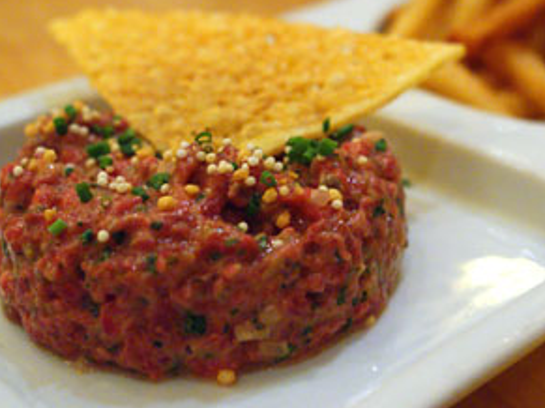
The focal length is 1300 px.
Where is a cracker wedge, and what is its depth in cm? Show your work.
Location: (238, 73)
Endpoints: (73, 58), (456, 58)
Size in pixels = 456 - 73 = 383 px
Real size ~ 9.4 cm
Distance = focal length * real size / size in pixels = 1300 * 9.4 / 383 = 31.9 cm
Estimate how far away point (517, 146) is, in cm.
33.6
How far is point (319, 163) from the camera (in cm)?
29.1
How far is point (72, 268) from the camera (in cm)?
27.0
